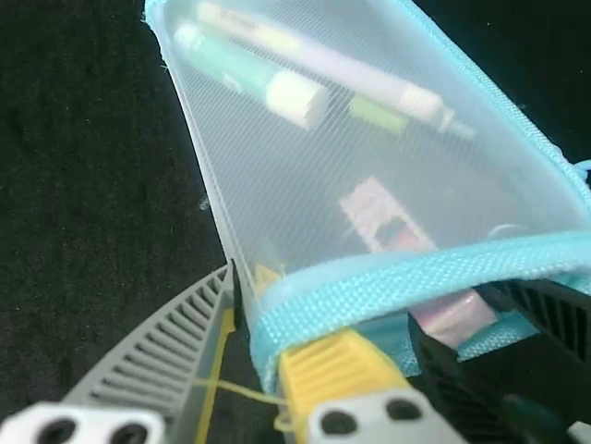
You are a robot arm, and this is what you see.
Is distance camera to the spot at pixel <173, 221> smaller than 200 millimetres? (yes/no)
No.
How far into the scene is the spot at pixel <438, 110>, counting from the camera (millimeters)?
183 millimetres.
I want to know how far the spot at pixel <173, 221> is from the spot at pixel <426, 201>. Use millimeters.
149 millimetres.
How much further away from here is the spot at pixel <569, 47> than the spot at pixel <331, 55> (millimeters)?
49 millimetres.
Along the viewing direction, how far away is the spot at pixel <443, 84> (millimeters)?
186 millimetres.
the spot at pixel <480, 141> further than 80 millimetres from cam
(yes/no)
Yes.
